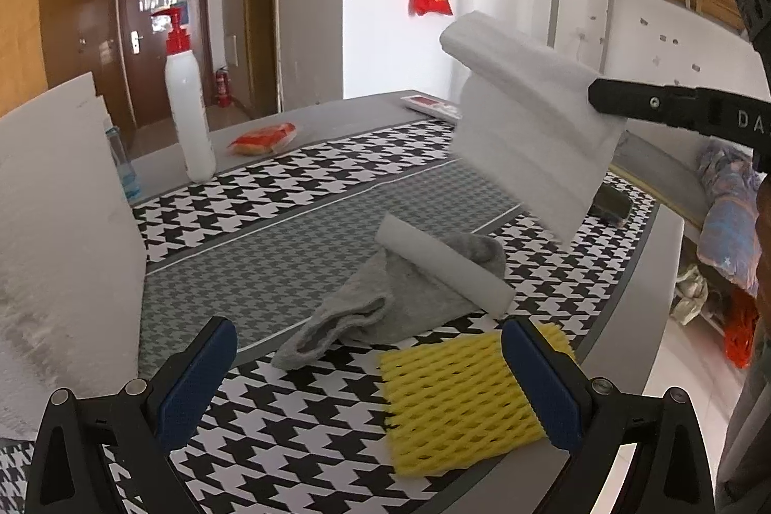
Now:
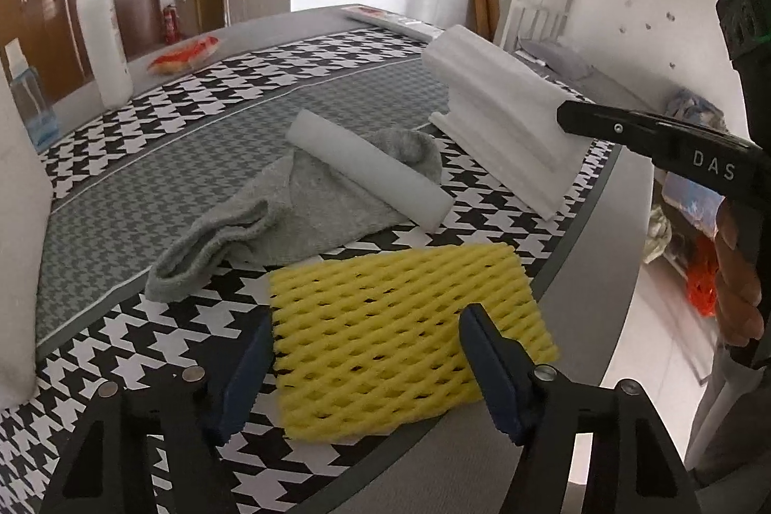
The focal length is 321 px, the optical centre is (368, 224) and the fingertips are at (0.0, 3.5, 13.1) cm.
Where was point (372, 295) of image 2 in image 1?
[458, 368]
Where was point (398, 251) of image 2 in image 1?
[474, 334]
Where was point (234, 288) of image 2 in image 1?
[345, 361]
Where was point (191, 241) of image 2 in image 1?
[319, 325]
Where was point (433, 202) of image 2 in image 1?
[499, 294]
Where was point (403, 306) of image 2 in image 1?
[481, 375]
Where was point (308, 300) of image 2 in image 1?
[412, 374]
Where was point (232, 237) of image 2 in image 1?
[357, 323]
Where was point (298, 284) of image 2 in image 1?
[404, 362]
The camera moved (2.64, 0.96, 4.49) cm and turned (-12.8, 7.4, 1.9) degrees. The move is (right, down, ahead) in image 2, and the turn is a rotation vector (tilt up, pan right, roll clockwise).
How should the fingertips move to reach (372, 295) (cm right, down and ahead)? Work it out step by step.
In image 1: (458, 368)
Lens distortion: too large to triangulate
Depth by eye: about 12.2 cm
Right of the camera = (x - centre x) * depth / focal length = (372 - 368) * 12.2 / 321 = 0.2 cm
Down from the camera = (y - centre y) * depth / focal length = (295 - 224) * 12.2 / 321 = 2.7 cm
From the fingertips = (right, down, depth) - fingertips = (0.2, 2.7, 12.2) - (0.0, 3.5, 13.1) = (0.2, -0.8, -0.9) cm
Between the fingers? yes
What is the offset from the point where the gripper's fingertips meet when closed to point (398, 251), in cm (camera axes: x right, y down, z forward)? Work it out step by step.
In image 1: (474, 334)
Lens distortion: too large to triangulate
Depth by eye: about 13.8 cm
Right of the camera = (x - centre x) * depth / focal length = (398 - 368) * 13.8 / 321 = 1.3 cm
Down from the camera = (y - centre y) * depth / focal length = (251 - 224) * 13.8 / 321 = 1.2 cm
From the fingertips = (right, down, depth) - fingertips = (1.3, 1.2, 13.8) - (0.0, 3.5, 13.1) = (1.3, -2.3, 0.7) cm
Between the fingers? no
